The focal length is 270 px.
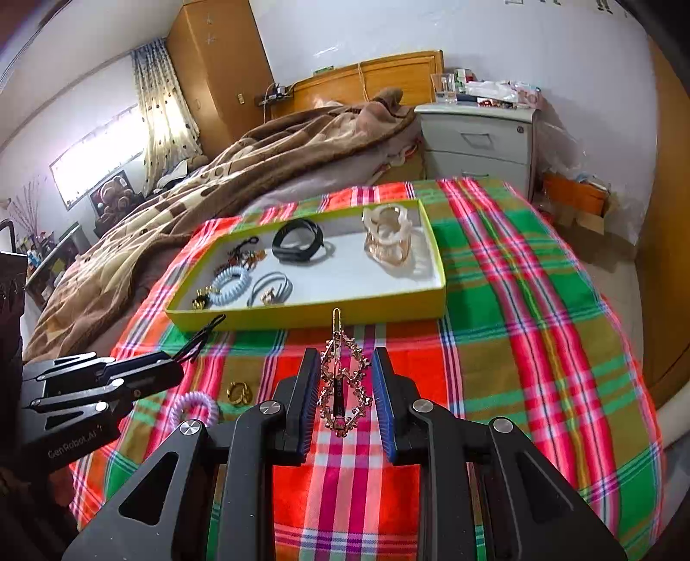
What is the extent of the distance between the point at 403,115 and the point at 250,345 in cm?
94.5

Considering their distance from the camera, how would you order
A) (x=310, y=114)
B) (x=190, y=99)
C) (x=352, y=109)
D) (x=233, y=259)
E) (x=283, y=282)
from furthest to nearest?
(x=190, y=99) > (x=310, y=114) > (x=352, y=109) > (x=233, y=259) > (x=283, y=282)

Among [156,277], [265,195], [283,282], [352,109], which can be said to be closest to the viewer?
[283,282]

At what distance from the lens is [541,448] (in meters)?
0.105

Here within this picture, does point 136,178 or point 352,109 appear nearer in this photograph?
point 352,109

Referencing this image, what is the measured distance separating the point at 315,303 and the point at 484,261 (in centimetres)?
16.5

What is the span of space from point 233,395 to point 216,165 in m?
1.361

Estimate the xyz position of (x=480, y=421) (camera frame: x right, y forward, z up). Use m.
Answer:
(0.085, 0.134, -0.082)

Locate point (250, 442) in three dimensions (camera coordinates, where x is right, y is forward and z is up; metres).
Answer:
(-0.025, 0.061, -0.042)

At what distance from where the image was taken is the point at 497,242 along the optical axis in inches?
9.63

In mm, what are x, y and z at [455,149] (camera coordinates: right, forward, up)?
(374, 738, 466)

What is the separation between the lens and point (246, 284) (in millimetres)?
288

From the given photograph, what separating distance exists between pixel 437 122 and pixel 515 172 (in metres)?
0.300

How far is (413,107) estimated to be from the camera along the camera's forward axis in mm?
826

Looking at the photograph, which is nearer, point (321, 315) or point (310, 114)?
point (321, 315)

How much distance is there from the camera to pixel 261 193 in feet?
1.968

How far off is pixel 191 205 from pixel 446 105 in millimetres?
942

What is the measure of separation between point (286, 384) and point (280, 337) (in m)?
0.135

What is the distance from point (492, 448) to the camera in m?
0.057

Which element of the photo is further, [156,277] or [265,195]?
[265,195]

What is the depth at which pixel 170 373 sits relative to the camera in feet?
0.451

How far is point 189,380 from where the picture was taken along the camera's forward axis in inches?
8.21

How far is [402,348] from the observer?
0.619 feet
